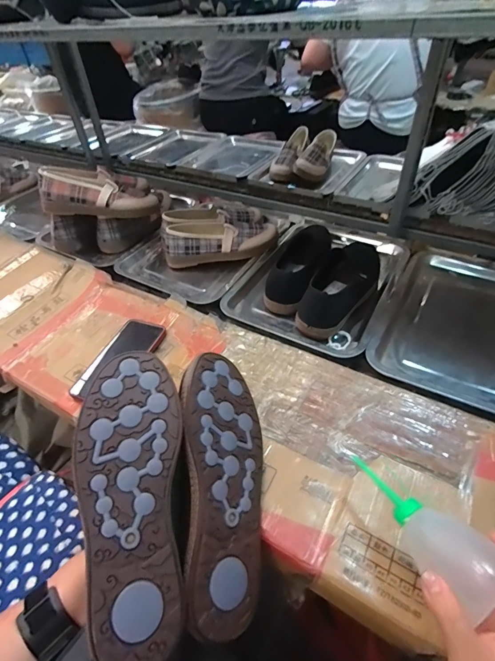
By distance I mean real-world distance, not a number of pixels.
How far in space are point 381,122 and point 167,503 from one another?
175.9 centimetres

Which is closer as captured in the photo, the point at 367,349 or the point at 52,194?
the point at 367,349

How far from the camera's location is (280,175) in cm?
109.0

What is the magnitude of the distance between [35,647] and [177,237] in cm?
63.6

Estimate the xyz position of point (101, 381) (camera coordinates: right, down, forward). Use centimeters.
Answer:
(-15.4, 5.4, 36.8)

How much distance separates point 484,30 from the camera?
37.6 cm

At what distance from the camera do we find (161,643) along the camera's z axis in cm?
28.8

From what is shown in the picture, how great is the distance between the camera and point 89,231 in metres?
0.856

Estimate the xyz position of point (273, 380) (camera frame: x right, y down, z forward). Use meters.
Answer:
(0.040, 0.076, 0.529)

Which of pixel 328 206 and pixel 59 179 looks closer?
pixel 59 179

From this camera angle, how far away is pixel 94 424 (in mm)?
343

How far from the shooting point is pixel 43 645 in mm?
317

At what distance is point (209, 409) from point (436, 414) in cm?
30.9

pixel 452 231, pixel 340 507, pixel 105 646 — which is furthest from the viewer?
pixel 452 231

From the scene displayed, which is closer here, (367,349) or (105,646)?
(105,646)

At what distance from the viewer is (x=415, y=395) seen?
1.612ft

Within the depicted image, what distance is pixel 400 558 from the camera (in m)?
0.360

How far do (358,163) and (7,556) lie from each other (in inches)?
51.23

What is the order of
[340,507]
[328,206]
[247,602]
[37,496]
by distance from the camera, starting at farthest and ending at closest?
[328,206] → [37,496] → [340,507] → [247,602]

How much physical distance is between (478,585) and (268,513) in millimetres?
198

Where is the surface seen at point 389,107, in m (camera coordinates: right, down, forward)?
(0.608, -0.954, 1.495)

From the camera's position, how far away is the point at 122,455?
0.336 m

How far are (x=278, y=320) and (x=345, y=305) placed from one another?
11.8cm
